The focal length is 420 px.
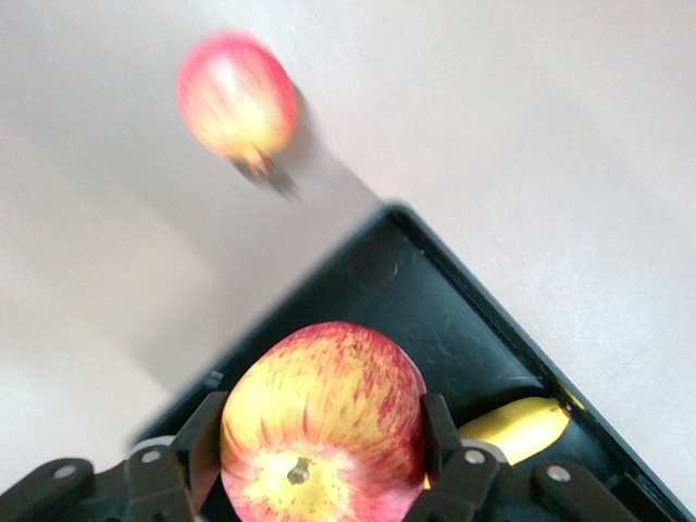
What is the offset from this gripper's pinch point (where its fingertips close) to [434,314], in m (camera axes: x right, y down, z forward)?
(0.077, -0.023, 0.176)

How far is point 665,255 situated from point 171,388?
42.0cm

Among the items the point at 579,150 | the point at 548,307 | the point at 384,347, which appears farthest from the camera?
the point at 548,307

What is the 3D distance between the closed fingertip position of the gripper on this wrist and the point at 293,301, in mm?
190

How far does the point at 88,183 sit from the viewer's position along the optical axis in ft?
1.142

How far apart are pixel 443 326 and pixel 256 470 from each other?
0.236 metres

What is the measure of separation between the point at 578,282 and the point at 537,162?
3.88 inches

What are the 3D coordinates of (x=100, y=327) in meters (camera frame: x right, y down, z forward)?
(-0.221, 0.055, 0.369)

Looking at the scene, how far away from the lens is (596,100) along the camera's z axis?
30.5 centimetres

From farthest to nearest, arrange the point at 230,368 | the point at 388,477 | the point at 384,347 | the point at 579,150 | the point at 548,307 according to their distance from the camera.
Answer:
1. the point at 230,368
2. the point at 548,307
3. the point at 579,150
4. the point at 384,347
5. the point at 388,477

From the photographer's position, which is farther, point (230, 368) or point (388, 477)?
point (230, 368)

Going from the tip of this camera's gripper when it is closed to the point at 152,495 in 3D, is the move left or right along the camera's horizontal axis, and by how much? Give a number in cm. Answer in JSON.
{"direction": "left", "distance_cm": 3.4}

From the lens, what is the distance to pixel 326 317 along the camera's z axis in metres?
0.348

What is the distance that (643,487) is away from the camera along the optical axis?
345 mm

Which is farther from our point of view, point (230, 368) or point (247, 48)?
point (230, 368)

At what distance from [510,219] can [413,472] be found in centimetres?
24.3

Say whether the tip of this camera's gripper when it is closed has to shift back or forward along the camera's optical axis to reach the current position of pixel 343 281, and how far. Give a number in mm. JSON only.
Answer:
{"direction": "forward", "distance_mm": 177}

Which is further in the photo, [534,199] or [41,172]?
[41,172]

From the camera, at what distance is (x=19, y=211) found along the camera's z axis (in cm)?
35.8

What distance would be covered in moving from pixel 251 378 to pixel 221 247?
229mm

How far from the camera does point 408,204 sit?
0.328m

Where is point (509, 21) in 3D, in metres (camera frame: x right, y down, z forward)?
(0.114, -0.176, 0.301)

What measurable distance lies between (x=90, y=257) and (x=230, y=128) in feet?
0.633

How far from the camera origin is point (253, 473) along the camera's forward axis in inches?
5.13

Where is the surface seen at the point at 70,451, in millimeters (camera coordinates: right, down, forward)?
(-265, 176, 394)

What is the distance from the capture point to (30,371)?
383mm

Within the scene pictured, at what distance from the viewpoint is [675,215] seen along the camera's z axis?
31.4 centimetres
